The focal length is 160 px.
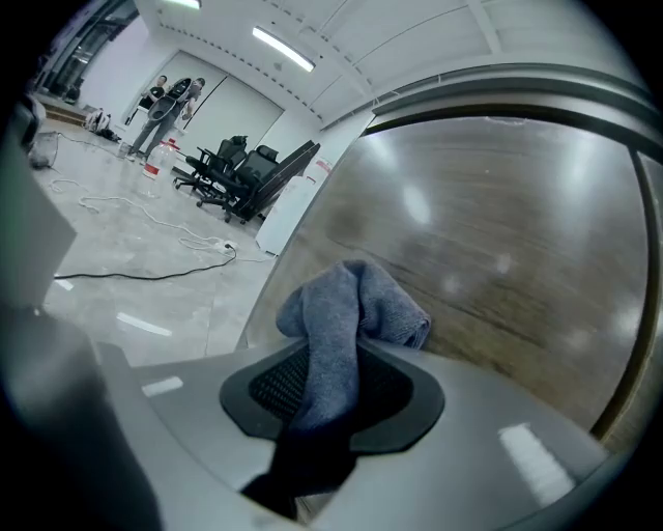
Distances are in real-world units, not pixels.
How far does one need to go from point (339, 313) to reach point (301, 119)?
13.705ft

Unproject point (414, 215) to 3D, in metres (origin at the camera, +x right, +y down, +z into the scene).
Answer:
(0.063, -0.038, 0.115)

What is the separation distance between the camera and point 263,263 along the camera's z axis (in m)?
1.18

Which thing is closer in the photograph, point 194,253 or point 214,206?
point 194,253

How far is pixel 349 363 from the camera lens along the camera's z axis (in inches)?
3.26

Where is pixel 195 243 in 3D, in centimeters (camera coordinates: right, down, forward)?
(-87.0, -12.3, 76.4)

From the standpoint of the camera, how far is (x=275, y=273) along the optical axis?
0.27 meters

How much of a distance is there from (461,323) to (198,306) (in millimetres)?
705

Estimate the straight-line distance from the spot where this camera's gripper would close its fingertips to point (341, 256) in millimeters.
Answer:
80

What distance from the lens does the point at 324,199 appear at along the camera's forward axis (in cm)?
23.5

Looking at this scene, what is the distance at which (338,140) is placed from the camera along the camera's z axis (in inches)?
78.09

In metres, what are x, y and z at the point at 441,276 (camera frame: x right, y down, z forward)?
(0.066, 0.008, 0.086)

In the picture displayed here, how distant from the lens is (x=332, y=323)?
9.5 centimetres

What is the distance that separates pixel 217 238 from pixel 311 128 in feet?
11.35

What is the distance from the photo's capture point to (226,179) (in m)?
1.35

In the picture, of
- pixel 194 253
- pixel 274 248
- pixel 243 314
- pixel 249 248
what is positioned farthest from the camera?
pixel 274 248

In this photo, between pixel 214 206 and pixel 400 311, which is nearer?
pixel 400 311

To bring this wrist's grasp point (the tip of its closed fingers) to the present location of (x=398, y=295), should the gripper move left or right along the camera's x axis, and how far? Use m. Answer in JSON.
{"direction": "right", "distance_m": 0.049}

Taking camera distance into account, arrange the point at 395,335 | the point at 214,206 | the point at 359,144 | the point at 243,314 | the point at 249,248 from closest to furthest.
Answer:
the point at 395,335 < the point at 359,144 < the point at 243,314 < the point at 249,248 < the point at 214,206

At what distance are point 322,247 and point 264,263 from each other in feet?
3.77

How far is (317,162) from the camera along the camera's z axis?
1.38m

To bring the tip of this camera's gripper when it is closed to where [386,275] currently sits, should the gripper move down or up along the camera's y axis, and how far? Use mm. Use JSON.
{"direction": "up", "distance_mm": 44}

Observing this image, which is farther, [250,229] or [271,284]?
[250,229]

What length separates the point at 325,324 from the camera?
0.314 feet

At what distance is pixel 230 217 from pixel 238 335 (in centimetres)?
153.9

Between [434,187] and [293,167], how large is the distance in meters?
2.55

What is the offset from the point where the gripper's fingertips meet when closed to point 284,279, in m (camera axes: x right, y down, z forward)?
(-0.073, -0.028, 0.125)
